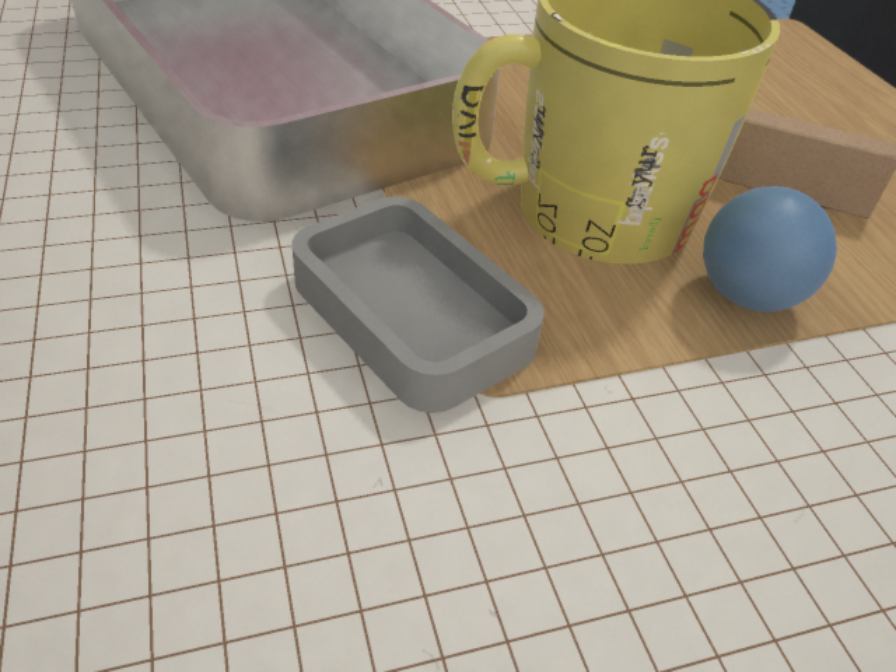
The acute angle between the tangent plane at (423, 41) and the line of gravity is 0°.
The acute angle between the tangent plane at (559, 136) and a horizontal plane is 86°.
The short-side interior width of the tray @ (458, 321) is 1.8 in.
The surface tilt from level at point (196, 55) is 0°.
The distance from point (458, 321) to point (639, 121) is 3.6 in.
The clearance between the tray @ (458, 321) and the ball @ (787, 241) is 2.7 in.
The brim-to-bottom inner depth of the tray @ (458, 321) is 0.5 in.
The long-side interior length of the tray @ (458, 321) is 3.0 in.
